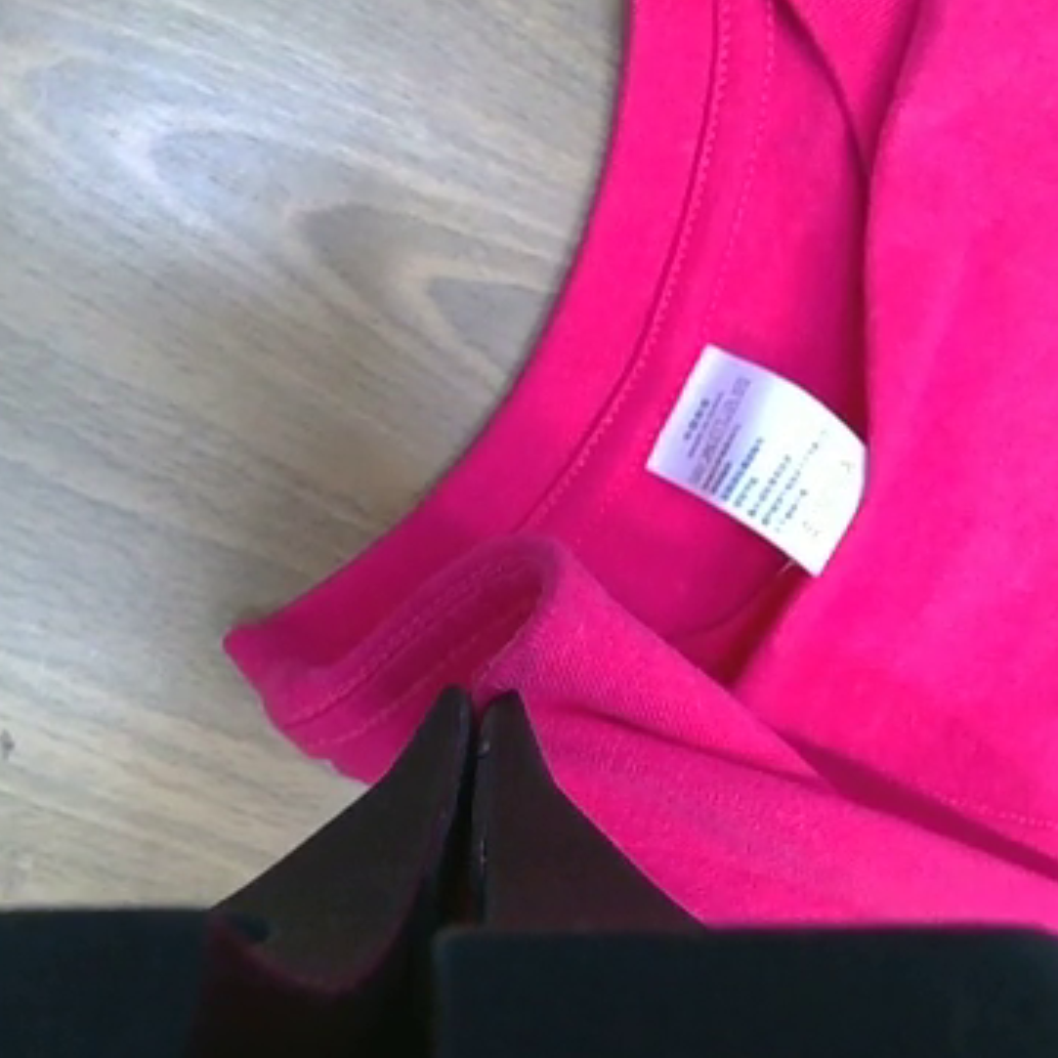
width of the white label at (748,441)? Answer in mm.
25

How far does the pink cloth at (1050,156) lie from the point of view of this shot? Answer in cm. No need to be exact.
21

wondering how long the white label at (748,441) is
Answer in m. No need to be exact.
0.04

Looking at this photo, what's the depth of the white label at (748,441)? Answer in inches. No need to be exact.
8

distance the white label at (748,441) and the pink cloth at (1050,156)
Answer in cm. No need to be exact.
8

